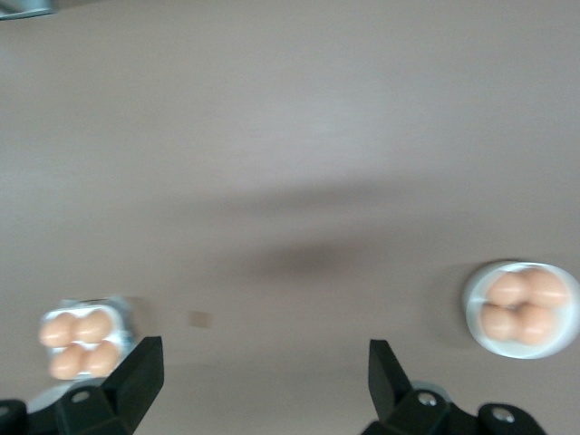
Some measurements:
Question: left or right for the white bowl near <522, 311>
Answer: right

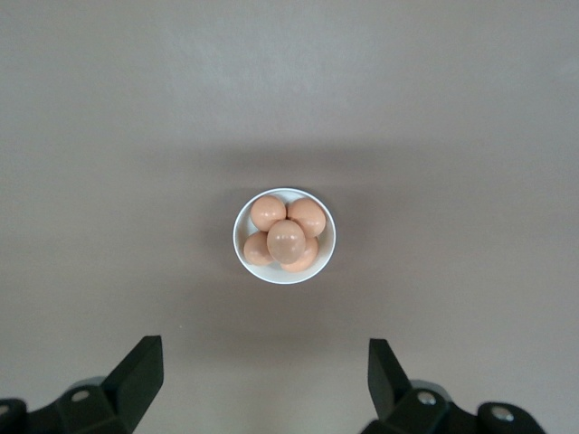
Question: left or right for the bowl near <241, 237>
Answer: left

